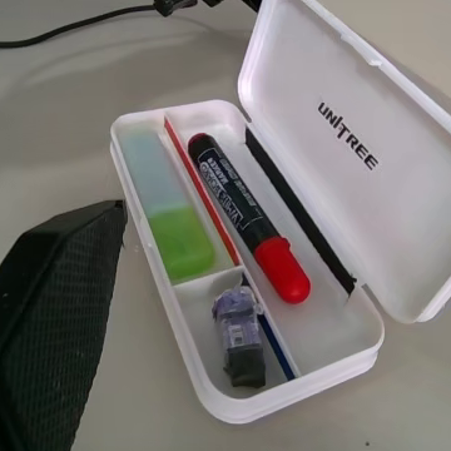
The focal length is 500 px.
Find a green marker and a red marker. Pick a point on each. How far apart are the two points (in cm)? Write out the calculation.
Green marker: at (186, 248), depth ≈ 24.6 cm
Red marker: at (269, 248), depth ≈ 24.7 cm
Gap across the image ≈ 4.2 cm
Depth gap = 24.7 - 24.6 = 0.1 cm
Distance = √(gap across the image² + depth gap²) = √(4.2² + 0.1²) = 4.2 cm
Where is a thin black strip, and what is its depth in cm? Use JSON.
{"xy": [340, 272], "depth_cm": 24.8}
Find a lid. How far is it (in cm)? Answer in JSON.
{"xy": [378, 163], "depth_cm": 23.1}
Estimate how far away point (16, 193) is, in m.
0.283
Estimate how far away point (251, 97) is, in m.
0.332
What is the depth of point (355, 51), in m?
0.240
